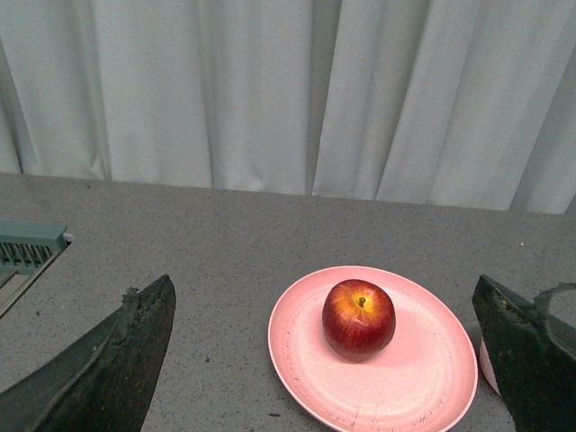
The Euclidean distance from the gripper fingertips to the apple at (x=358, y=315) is 280 mm.
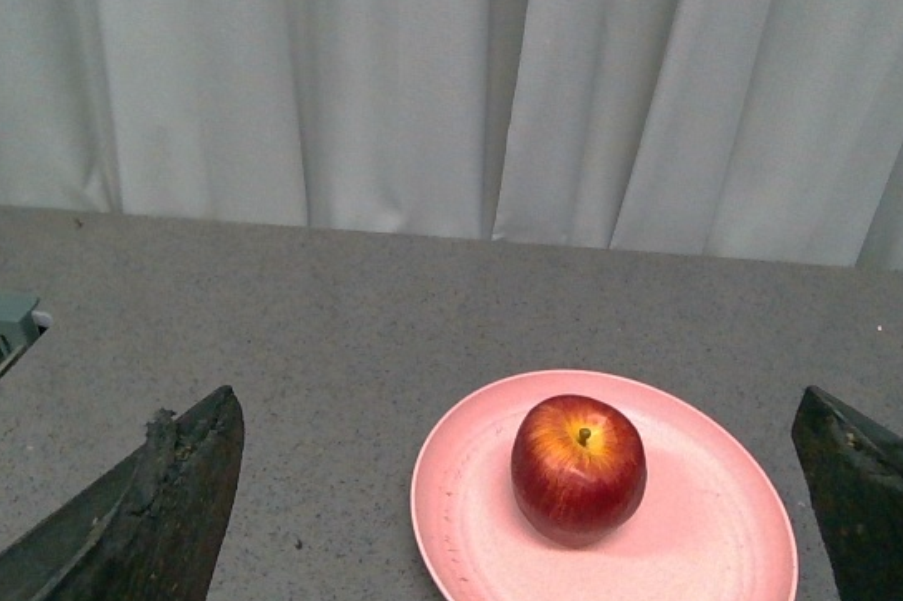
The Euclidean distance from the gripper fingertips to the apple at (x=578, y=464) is 278 mm.
